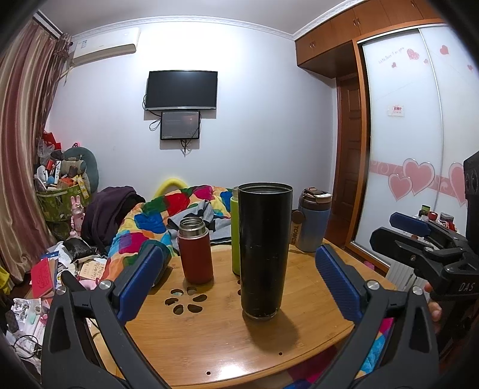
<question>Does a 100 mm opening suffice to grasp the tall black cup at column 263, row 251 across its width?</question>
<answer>Yes.</answer>
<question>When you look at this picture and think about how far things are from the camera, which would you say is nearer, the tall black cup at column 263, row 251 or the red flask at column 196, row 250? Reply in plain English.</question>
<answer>Of the tall black cup at column 263, row 251 and the red flask at column 196, row 250, the camera is closer to the tall black cup.</answer>
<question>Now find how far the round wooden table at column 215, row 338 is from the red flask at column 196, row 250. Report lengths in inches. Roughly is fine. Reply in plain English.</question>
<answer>The 3D distance between the red flask at column 196, row 250 and the round wooden table at column 215, row 338 comes to 6 in.</answer>
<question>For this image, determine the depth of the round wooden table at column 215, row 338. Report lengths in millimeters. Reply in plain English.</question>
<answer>From where the picture was taken, the round wooden table at column 215, row 338 is about 202 mm away.</answer>
